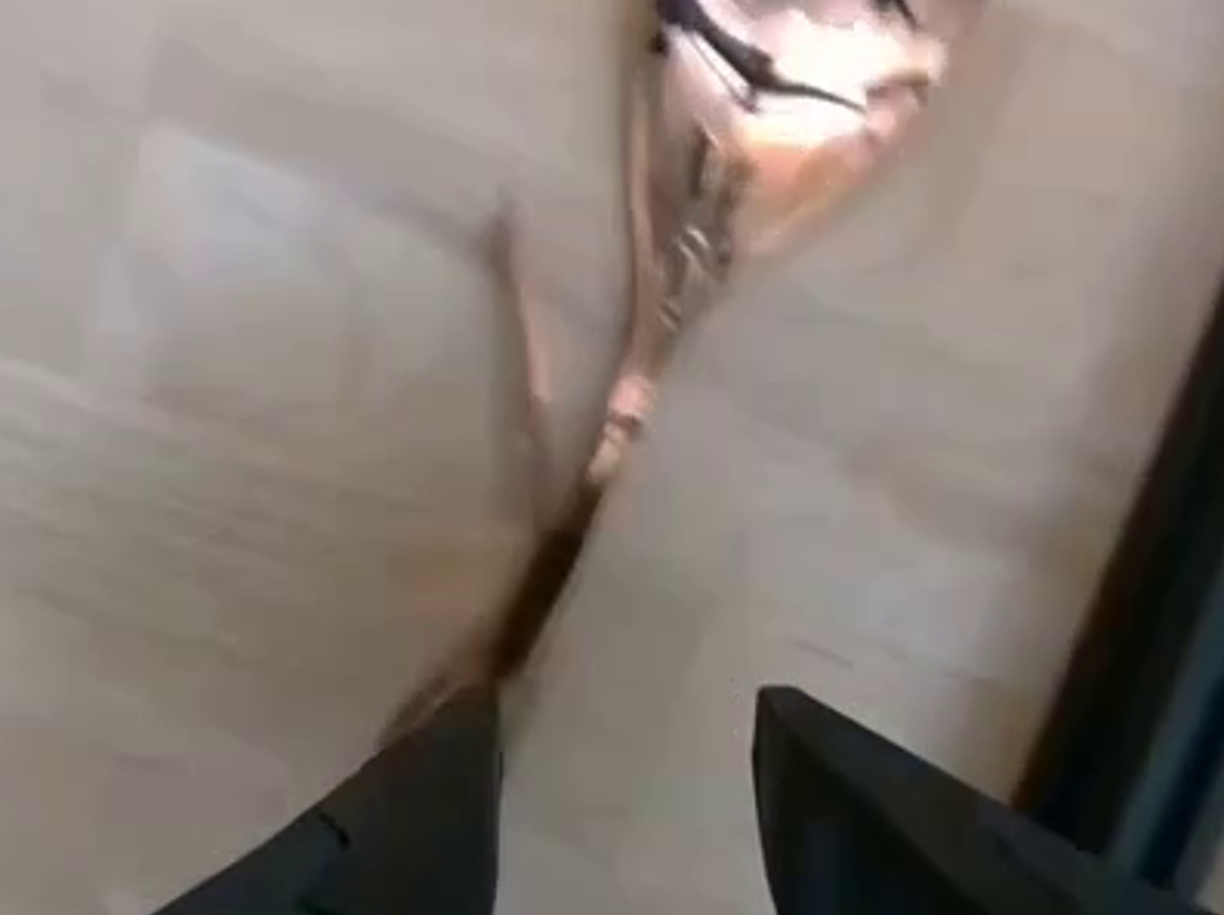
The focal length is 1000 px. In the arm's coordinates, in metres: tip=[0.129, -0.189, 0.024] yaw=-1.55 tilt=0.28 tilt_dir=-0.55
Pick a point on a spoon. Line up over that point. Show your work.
Spoon: at (784, 75)
Spot straight below the gripper: (582, 659)
Error right in the picture: about 0.025 m
Error up in the picture: about 0.076 m
Picture right, in the arm's axes = (cos(yaw), sin(yaw)) = (cos(-1.55), sin(-1.55)) = (0.021, -1.000)
Picture up, in the arm's axes = (-sin(yaw), cos(yaw)) = (1.000, 0.021)
Move = error right * picture right + error up * picture up = 0.025 * (0.021, -1.000) + 0.076 * (1.000, 0.021) = (0.077, -0.023) m
Target = tip + move = (0.129, -0.189) + (0.077, -0.023) = (0.206, -0.212) m
Length of the move = sqrt(0.077^2 + (-0.023)^2) = 0.080 m
Lined up to begin with (within 0.02 m)? 0.080 >= 0.02, so no
